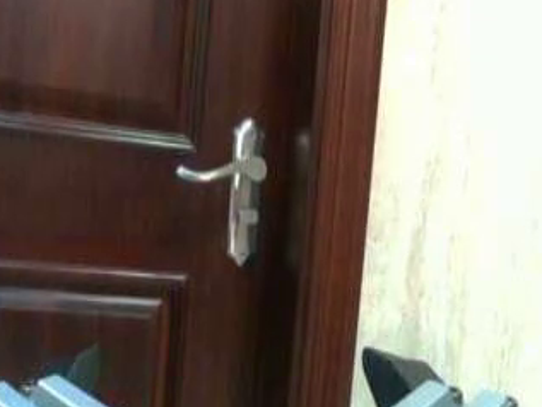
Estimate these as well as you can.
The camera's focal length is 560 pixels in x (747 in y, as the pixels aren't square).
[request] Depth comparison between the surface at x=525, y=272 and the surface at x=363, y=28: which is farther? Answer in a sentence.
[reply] In terms of distance to the camera, between the surface at x=525, y=272 and the surface at x=363, y=28 the larger belongs to the surface at x=525, y=272.
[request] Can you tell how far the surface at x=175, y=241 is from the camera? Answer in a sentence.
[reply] Looking through the camera, the surface at x=175, y=241 is about 753 mm away.
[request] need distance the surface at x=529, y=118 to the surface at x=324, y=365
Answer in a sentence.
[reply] The distance of the surface at x=529, y=118 from the surface at x=324, y=365 is about 383 mm.
